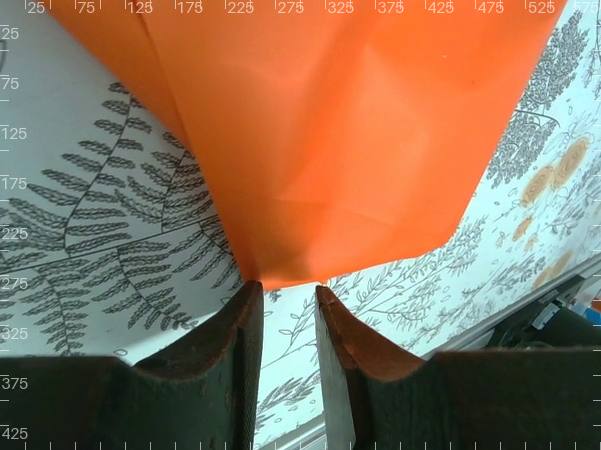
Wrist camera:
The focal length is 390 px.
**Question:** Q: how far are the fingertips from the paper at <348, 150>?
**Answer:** 56 millimeters

